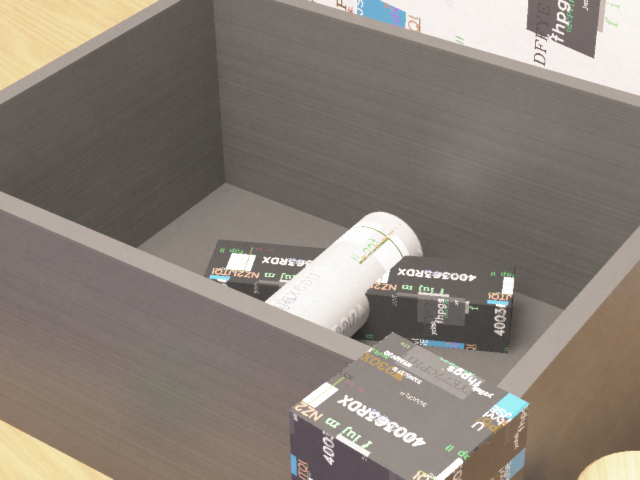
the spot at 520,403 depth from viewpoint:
22.0 inches
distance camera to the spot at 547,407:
26.3 inches
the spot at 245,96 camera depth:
40.6 inches
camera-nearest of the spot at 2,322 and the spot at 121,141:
the spot at 2,322
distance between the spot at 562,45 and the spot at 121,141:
18.0 inches
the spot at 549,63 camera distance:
49.8 inches
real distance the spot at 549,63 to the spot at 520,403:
29.6 inches
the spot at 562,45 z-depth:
49.0 inches
